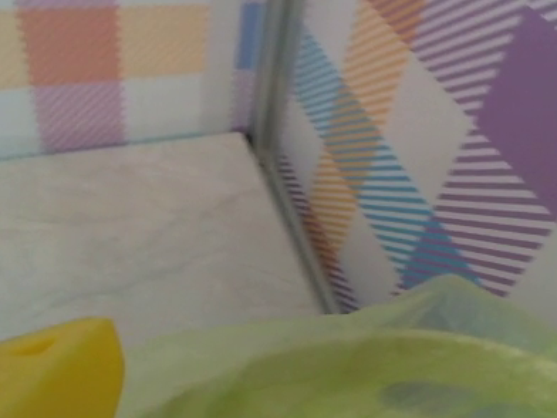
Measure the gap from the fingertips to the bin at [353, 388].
0.113m
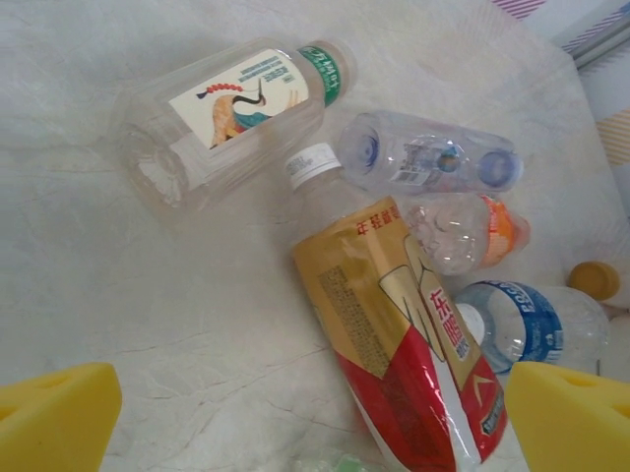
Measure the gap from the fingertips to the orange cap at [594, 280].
0.415m
